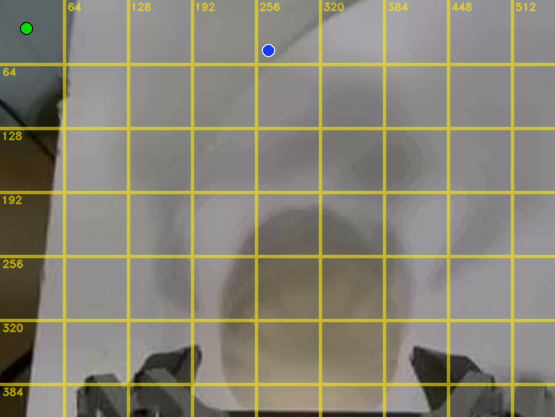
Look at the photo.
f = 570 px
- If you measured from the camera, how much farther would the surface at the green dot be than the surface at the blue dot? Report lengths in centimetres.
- 51.5 centimetres
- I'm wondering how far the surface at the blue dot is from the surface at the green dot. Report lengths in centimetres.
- 64.0 centimetres
